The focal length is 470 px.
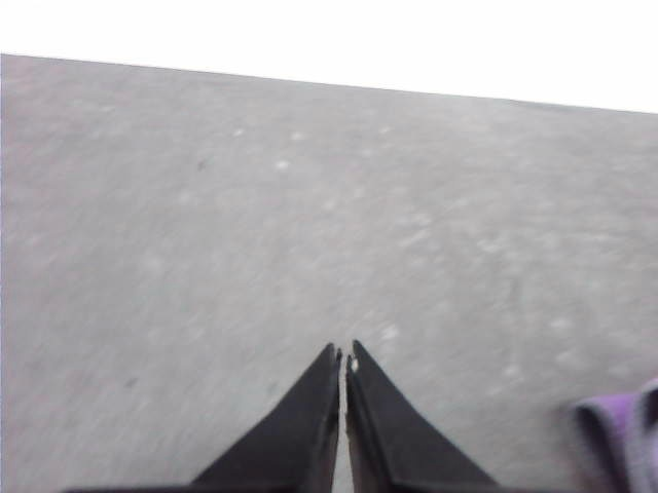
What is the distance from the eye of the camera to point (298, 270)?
13.52 inches

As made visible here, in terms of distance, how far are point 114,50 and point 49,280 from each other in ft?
1.47

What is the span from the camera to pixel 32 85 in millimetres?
550

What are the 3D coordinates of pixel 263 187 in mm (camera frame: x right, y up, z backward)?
(-73, 54, -431)

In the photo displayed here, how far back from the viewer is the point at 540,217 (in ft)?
1.49

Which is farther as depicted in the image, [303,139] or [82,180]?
[303,139]

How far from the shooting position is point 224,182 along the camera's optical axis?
43.1cm

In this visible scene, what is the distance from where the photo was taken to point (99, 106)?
52.7 cm

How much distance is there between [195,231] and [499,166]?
34.6 cm

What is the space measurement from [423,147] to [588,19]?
0.35m

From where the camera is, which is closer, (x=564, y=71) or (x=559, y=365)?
(x=559, y=365)

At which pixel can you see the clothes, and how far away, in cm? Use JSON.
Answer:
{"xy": [622, 437], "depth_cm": 22.7}

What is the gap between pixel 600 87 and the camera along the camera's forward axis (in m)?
0.74

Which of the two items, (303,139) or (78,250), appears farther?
(303,139)

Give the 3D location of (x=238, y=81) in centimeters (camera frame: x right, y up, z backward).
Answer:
(-14.4, 22.8, -65.0)

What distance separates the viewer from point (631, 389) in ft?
0.95

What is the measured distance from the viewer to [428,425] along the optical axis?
8.5 centimetres

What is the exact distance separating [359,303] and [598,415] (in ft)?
0.50
